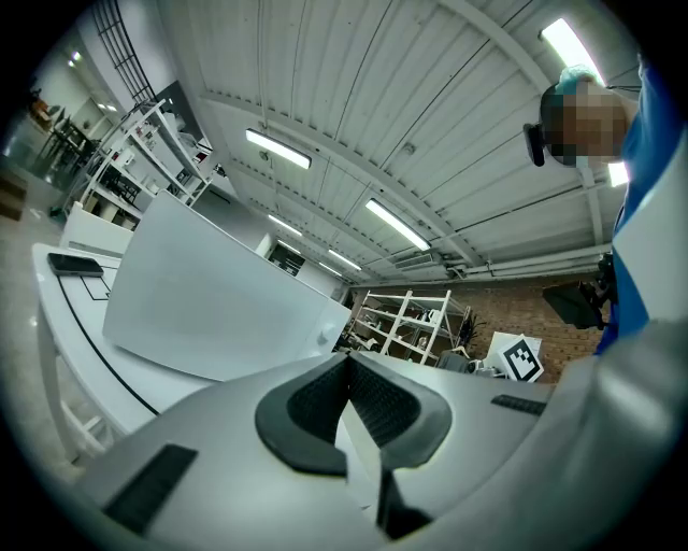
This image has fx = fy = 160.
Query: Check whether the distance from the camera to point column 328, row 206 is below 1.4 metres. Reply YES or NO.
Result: NO
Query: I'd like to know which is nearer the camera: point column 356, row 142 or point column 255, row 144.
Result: point column 356, row 142
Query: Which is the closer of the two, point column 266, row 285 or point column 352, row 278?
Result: point column 266, row 285
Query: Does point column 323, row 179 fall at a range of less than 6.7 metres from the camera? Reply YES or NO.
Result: YES
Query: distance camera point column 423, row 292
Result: 3.71 metres
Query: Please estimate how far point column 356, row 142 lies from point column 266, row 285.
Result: 2.29 metres
